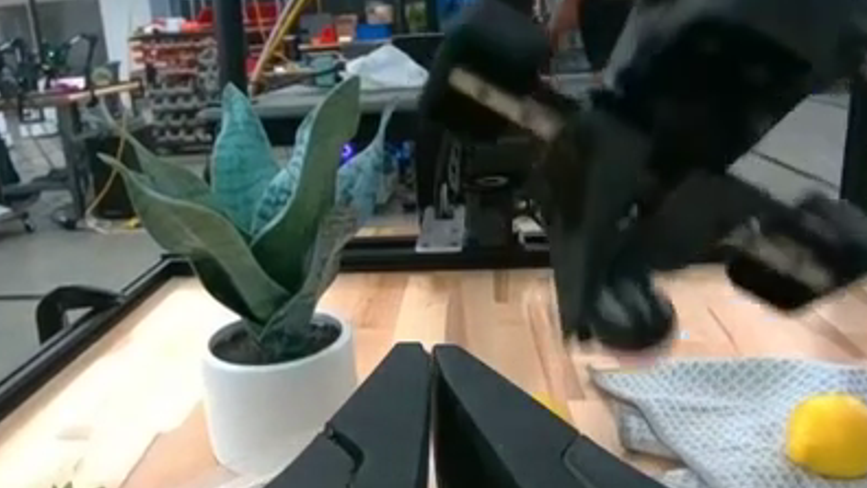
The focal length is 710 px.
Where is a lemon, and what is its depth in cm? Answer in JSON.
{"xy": [835, 438], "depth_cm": 35.3}
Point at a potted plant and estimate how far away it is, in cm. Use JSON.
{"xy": [261, 228], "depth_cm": 39.5}
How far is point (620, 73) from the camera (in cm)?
24.9
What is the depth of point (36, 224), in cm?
399.7
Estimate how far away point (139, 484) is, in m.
0.41
